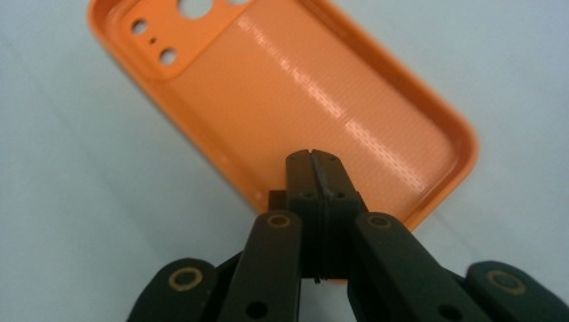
**Question:** From where this photo was taken, how far away is the case @ (302, 86) (mm)?
**Answer:** Approx. 119mm.

**Question:** Say the depth of pixel (487, 148). In mm, please.
**Answer:** Approx. 110mm.

**Question:** Give the depth of pixel (408, 226) relative to the camera. In mm, please.
**Answer:** Approx. 105mm.

